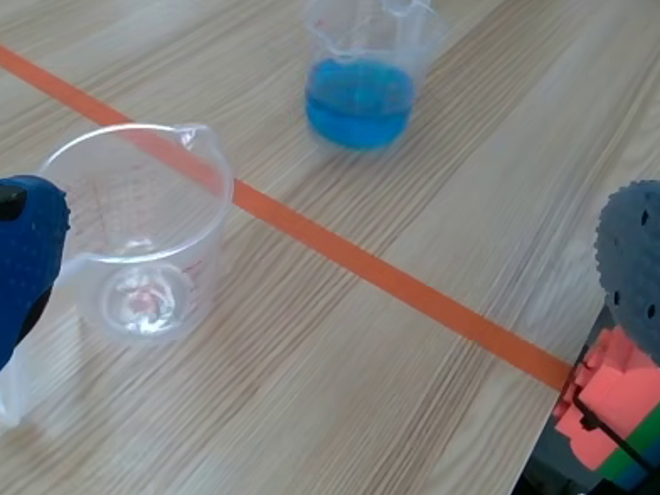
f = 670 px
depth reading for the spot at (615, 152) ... 519 mm
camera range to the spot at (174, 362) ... 342 mm
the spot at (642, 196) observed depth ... 103 mm
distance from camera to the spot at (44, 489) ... 289 mm
